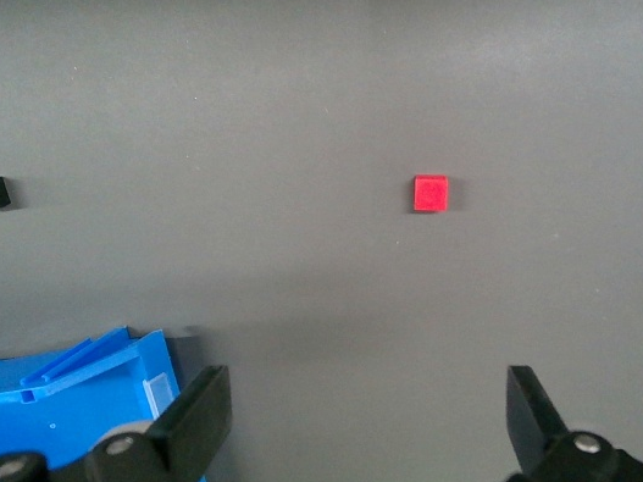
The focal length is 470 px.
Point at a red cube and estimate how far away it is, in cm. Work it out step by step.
Location: (431, 187)
Endpoints: (430, 175), (430, 210)
Span in pixels = 210 - 175 = 35 px
True span: about 4.0 cm
Distance from the camera = focal length * true span / span in pixels = 470 * 4.0 / 35 = 53.7 cm
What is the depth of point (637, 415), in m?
0.603
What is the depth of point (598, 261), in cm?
56.8
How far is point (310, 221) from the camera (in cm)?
57.6
